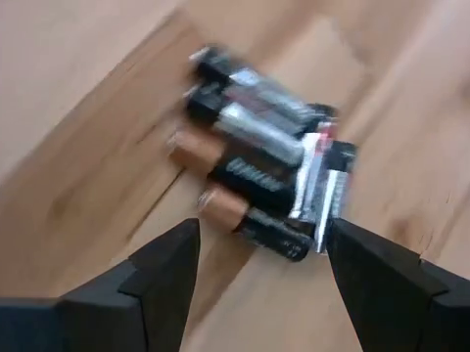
Getting the TCP in line with the black-and-copper Duracell battery at x=224, y=208 takes 16 mm to the left and 4 mm up.
To be level with the black-and-copper Duracell battery at x=224, y=208, the gripper must still advance 13 mm.
